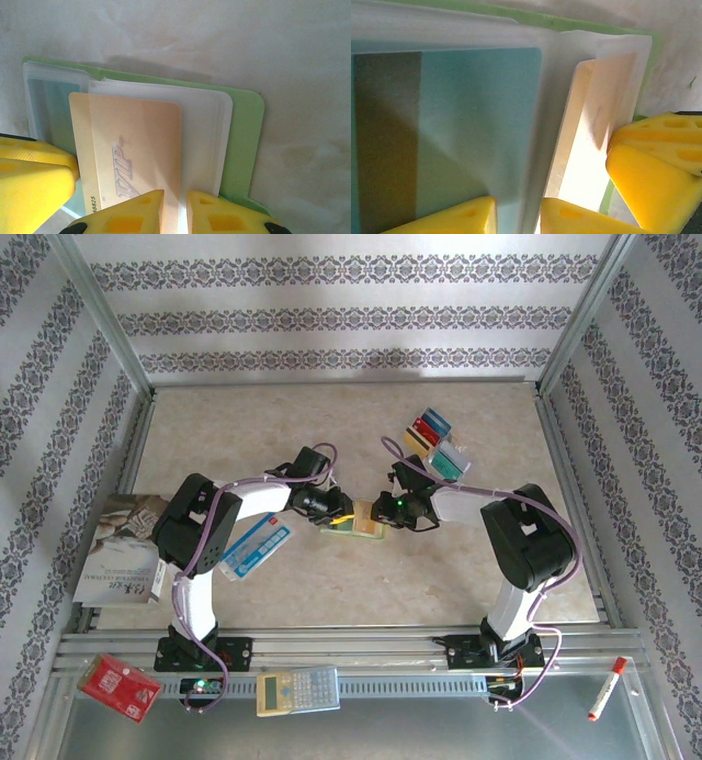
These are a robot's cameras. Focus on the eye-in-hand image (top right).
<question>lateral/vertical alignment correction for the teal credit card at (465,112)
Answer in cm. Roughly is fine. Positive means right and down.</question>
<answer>-1, -3</answer>
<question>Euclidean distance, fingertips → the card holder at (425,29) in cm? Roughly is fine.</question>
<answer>6</answer>
